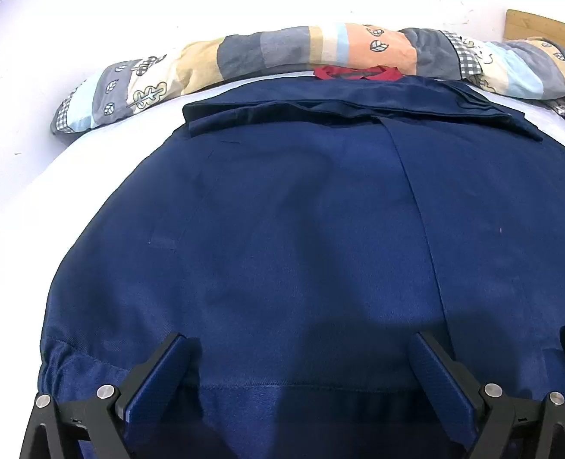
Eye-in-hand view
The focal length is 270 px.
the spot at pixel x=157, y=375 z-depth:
8 centimetres
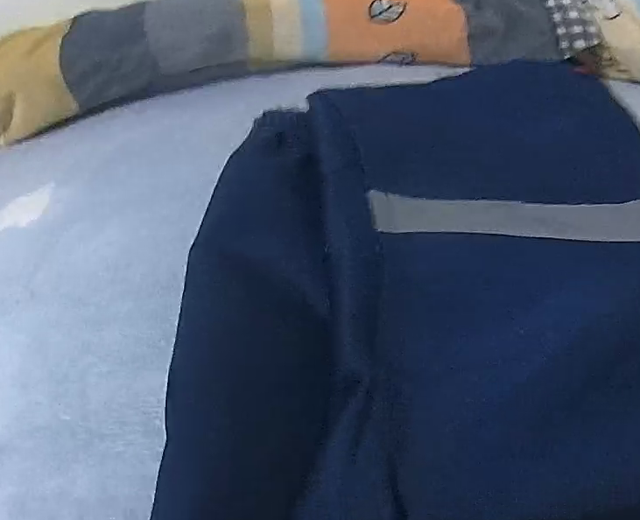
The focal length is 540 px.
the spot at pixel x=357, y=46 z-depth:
62 centimetres
